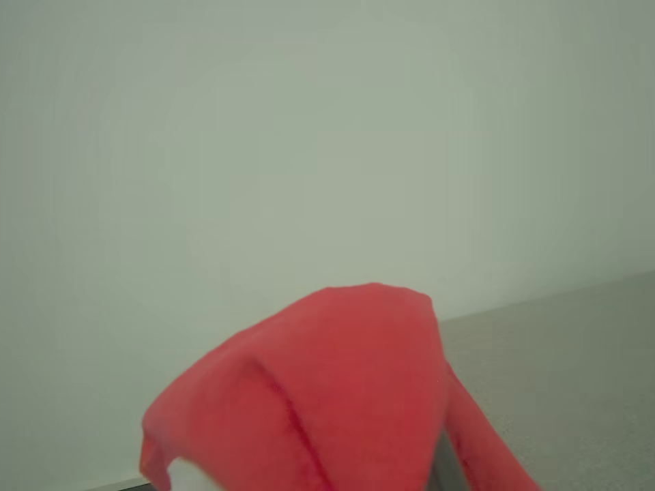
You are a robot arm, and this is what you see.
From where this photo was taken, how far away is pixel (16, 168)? Approximately 23.5 in.
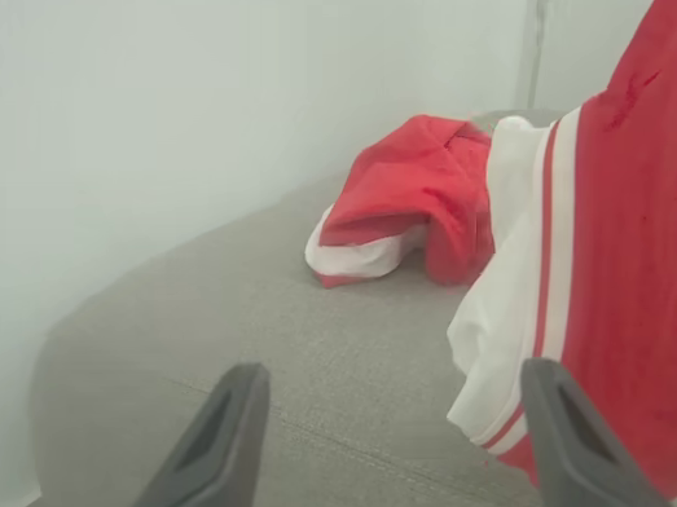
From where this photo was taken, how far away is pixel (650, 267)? Approximately 8.3 in.
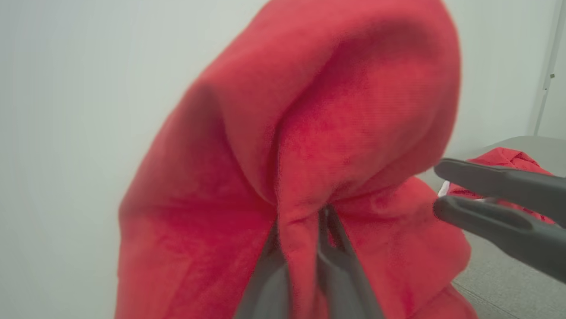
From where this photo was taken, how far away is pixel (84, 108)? Approximately 18.3 in.
